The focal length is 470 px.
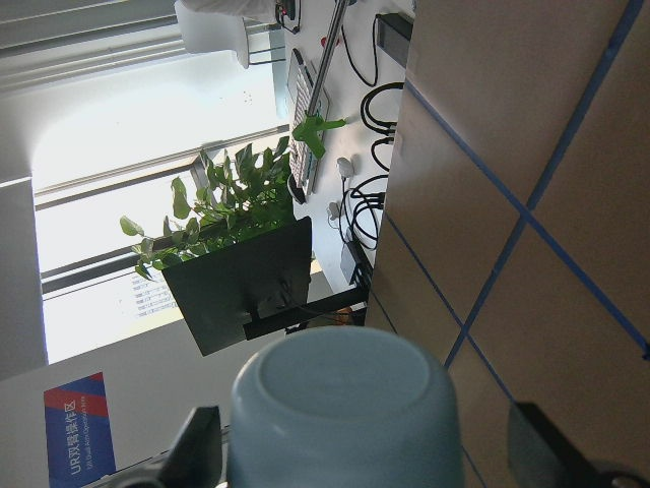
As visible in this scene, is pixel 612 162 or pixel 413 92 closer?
pixel 612 162

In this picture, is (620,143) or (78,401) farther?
(78,401)

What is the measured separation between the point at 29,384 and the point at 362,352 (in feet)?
9.395

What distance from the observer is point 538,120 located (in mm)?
405

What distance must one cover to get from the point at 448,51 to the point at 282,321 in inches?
31.55

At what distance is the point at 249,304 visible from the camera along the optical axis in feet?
3.733

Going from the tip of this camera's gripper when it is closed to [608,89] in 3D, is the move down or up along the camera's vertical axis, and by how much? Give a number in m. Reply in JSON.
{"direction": "up", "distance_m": 0.167}

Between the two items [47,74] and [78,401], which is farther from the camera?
[47,74]

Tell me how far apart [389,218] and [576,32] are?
0.441 m

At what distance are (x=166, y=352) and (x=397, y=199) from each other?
7.133ft

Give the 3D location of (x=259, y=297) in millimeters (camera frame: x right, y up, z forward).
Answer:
(-162, -128, 1133)

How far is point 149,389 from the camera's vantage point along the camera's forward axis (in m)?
2.415

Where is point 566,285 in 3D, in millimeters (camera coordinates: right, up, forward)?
(221, -38, 436)

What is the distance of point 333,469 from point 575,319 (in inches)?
16.17

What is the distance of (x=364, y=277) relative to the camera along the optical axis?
1.155m

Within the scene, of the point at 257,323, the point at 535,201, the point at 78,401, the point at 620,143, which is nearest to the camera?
the point at 620,143

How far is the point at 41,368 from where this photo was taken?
8.168 ft

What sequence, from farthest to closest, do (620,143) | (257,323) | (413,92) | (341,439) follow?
(257,323), (413,92), (620,143), (341,439)

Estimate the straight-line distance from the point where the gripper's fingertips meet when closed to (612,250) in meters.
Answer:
0.309

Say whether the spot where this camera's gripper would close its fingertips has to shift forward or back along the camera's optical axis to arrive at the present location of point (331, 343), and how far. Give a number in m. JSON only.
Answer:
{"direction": "back", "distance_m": 0.028}

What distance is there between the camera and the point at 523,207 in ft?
1.501

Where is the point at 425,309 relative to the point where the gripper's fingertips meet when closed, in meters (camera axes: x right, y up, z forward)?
(0.143, -0.046, 0.586)

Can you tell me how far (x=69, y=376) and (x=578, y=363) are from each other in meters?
2.624

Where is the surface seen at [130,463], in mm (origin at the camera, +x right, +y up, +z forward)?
(-916, -1020, 2193)

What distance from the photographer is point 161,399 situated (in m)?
2.384

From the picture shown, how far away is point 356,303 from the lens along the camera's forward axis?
1.181 metres

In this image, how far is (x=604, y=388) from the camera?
0.433 meters
